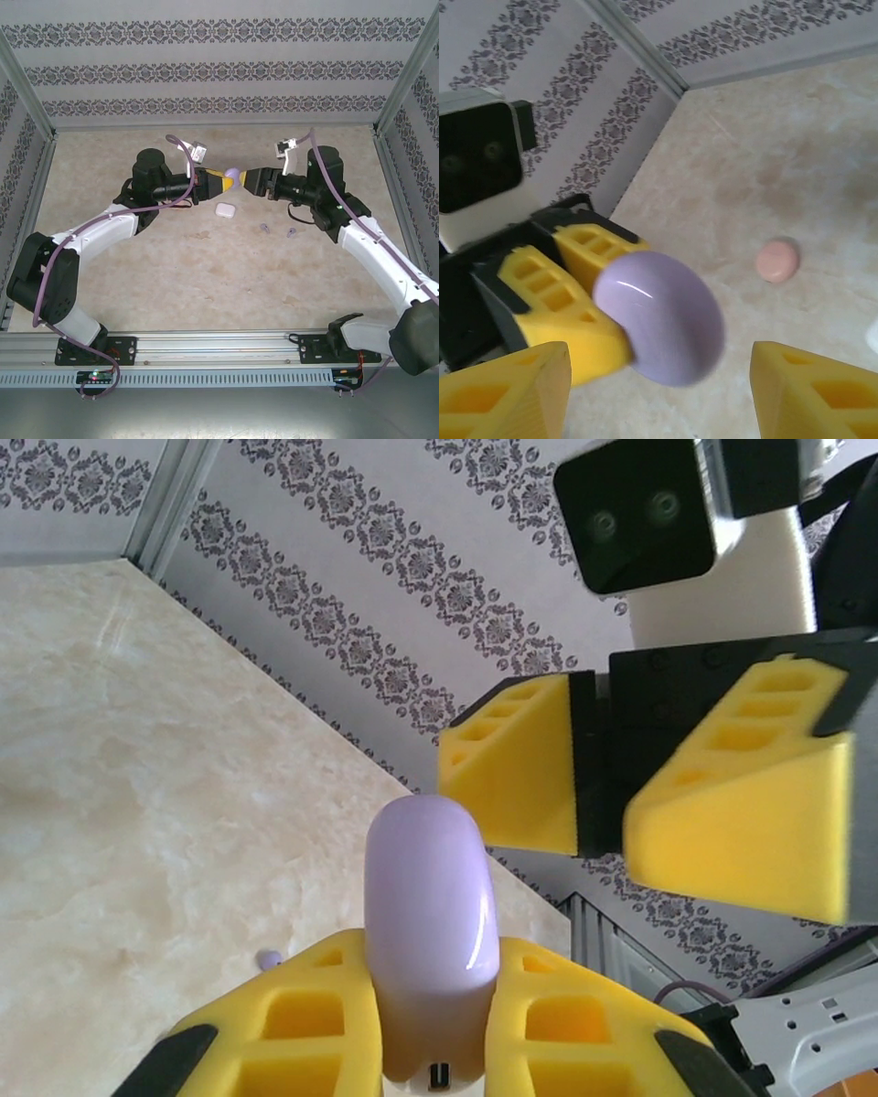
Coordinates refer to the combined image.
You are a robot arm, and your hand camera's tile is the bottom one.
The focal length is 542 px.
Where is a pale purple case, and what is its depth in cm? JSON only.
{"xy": [428, 912], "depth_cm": 7.5}
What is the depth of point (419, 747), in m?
0.717
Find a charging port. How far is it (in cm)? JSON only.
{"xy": [436, 1074], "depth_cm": 7.6}
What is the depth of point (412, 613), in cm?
65.2
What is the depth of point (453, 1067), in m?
0.076
